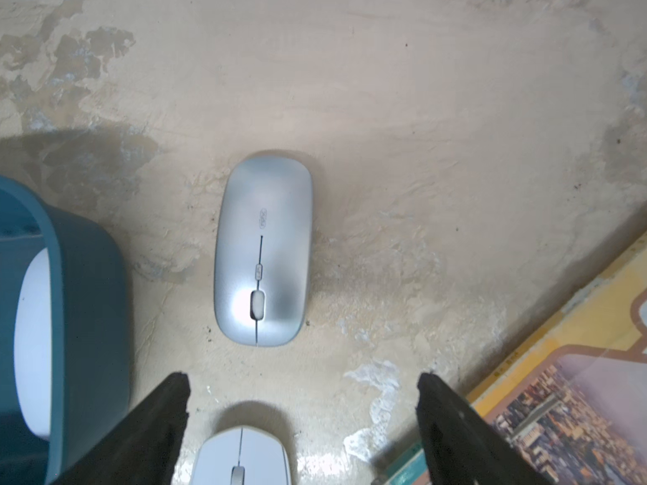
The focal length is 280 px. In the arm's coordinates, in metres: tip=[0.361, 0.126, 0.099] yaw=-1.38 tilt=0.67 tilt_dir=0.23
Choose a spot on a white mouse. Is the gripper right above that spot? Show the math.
White mouse: at (243, 456)
Where the gripper would land: (310, 347)
Gap right in the image ≈ -0.036 m
Gap up in the image ≈ -0.051 m
Image right, in the arm's axes = (cos(yaw), sin(yaw)) = (cos(-1.38), sin(-1.38)) = (0.190, -0.982)
Image up, in the arm's axes = (-sin(yaw), cos(yaw)) = (0.982, 0.190)
Move = gap right * image right + gap up * image up = -0.036 * (0.190, -0.982) + (-0.051) * (0.982, 0.190) = (-0.057, 0.026) m
Goal = tip + move = (0.361, 0.126) + (-0.057, 0.026) = (0.304, 0.152) m
Length of the move = sqrt((-0.057)^2 + 0.026^2) = 0.063 m
Lined up (within 0.02 m)? 0.063 >= 0.02, so no
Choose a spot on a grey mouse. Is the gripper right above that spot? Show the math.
Grey mouse: at (262, 258)
Where the gripper would land: (310, 347)
Gap right in the image ≈ -0.027 m
Gap up in the image ≈ 0.050 m
Image right, in the arm's axes = (cos(yaw), sin(yaw)) = (cos(-1.38), sin(-1.38)) = (0.190, -0.982)
Image up, in the arm's axes = (-sin(yaw), cos(yaw)) = (0.982, 0.190)
Move = gap right * image right + gap up * image up = -0.027 * (0.190, -0.982) + 0.050 * (0.982, 0.190) = (0.044, 0.036) m
Goal = tip + move = (0.361, 0.126) + (0.044, 0.036) = (0.405, 0.162) m
Length of the move = sqrt(0.044^2 + 0.036^2) = 0.057 m
Lined up (within 0.02 m)? 0.057 >= 0.02, so no
